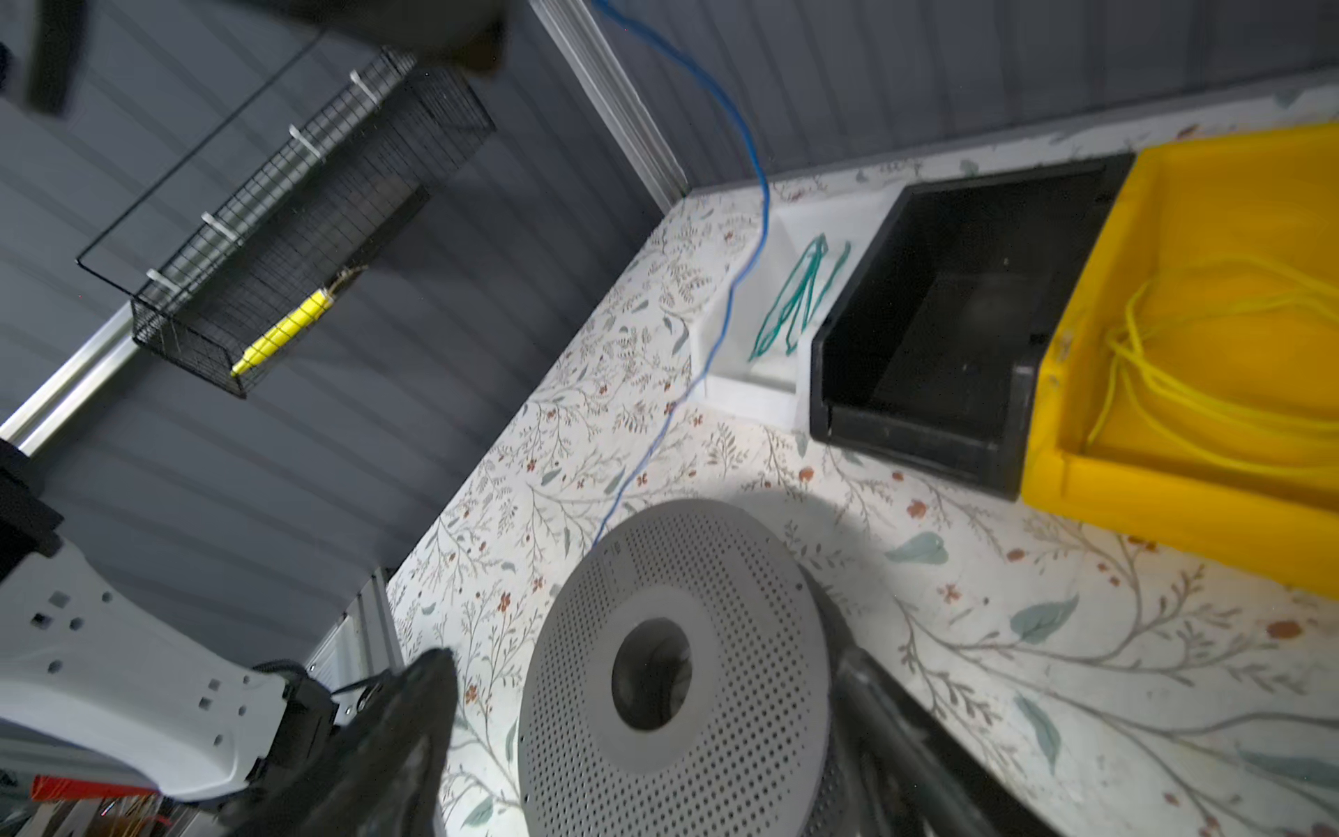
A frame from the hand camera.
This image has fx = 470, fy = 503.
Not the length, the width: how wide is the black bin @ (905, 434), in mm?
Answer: Around 123 millimeters, I'd say.
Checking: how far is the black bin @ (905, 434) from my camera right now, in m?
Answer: Estimated at 0.276 meters.
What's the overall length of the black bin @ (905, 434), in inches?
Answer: 7.3 inches or so.
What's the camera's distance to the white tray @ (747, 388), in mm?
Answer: The white tray @ (747, 388) sits about 373 millimeters away.
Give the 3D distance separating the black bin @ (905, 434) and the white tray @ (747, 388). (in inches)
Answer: I get 4.9 inches.
